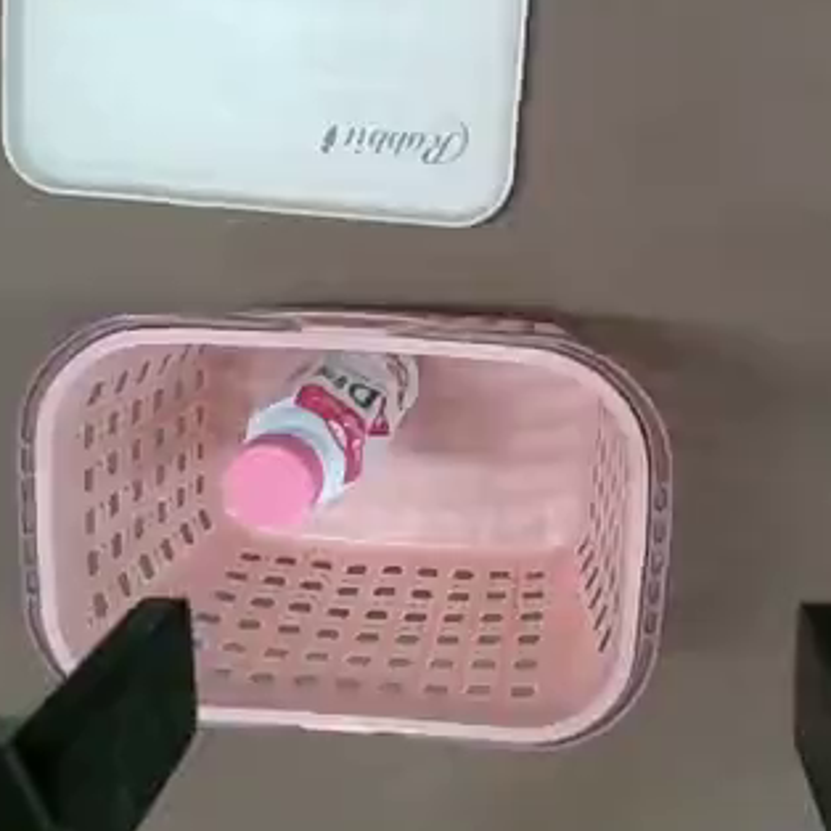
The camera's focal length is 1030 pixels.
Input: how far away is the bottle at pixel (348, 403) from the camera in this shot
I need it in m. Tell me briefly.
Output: 0.500 meters, roughly.
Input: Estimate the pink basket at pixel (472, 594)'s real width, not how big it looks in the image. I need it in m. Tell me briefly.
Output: About 0.205 meters, judging by the image.
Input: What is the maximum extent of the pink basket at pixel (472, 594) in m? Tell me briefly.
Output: I'd say 0.296 meters.
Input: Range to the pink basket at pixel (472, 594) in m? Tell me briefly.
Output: It's about 0.615 meters away.
